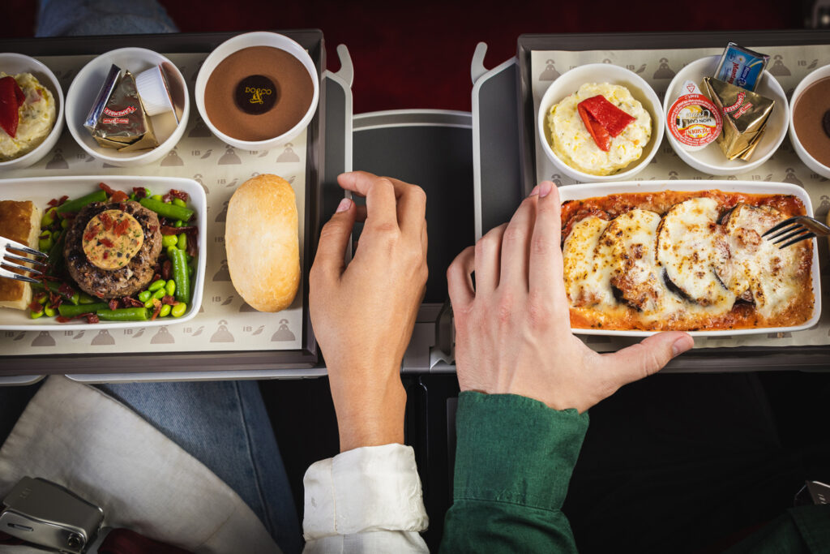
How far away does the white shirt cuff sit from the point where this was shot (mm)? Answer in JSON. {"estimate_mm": 456}
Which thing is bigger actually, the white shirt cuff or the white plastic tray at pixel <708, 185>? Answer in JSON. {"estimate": "white plastic tray"}
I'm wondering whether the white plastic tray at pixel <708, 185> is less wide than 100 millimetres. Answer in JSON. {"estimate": false}
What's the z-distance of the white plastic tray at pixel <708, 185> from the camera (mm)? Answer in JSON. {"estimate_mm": 524}
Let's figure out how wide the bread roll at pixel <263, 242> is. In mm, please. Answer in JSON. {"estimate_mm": 56}
